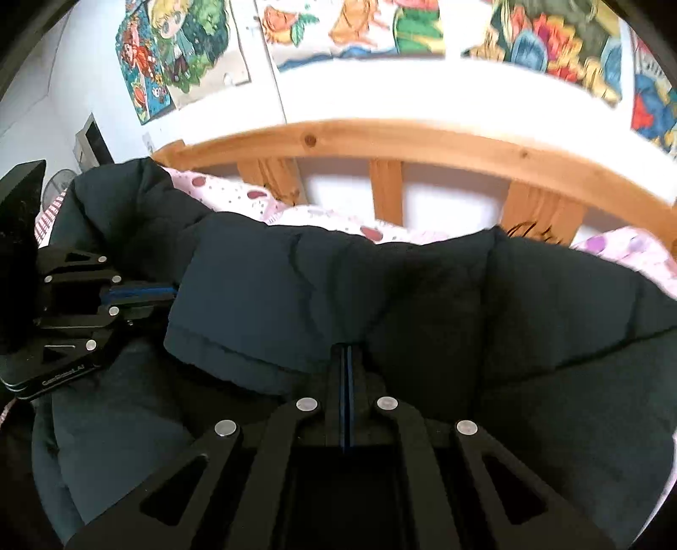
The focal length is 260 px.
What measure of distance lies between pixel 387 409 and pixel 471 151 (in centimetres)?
29.3

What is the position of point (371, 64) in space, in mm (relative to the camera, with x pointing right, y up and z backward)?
(42, 297, -259)

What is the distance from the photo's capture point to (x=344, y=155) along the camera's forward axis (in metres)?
0.33

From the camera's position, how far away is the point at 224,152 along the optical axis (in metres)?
0.41

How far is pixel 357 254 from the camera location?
0.394ft

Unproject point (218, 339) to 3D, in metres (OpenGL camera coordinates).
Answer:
(-0.058, -0.026, -0.113)

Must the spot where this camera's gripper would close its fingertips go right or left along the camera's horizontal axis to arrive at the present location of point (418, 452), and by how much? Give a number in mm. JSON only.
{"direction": "right", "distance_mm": 19}

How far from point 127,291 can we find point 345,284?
137mm

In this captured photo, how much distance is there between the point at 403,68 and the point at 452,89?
0.07m

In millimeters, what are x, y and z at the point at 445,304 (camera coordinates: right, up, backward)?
(45, -9, -106)

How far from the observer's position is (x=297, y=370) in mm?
111

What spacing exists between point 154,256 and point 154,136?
693 mm

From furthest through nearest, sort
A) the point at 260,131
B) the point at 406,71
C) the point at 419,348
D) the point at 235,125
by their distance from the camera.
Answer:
1. the point at 235,125
2. the point at 260,131
3. the point at 406,71
4. the point at 419,348

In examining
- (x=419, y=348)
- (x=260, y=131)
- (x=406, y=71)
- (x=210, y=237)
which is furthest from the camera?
(x=260, y=131)

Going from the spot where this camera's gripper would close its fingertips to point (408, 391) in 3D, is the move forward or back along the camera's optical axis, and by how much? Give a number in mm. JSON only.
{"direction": "back", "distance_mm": 33}

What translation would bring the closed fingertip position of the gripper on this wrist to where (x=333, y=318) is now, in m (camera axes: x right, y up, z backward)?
(-0.004, 0.022, 0.016)

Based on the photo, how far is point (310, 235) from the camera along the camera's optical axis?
13.1cm

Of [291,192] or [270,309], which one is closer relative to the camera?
[270,309]

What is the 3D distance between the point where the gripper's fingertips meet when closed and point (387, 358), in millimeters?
31

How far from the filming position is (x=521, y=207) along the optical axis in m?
0.27

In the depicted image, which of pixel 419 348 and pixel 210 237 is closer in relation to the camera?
pixel 419 348

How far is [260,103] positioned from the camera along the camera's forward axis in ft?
1.21

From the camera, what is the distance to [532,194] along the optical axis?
246 mm

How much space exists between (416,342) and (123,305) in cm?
16.5

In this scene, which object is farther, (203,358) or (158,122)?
(158,122)

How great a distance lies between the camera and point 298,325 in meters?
0.11

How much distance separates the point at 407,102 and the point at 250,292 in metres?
0.33
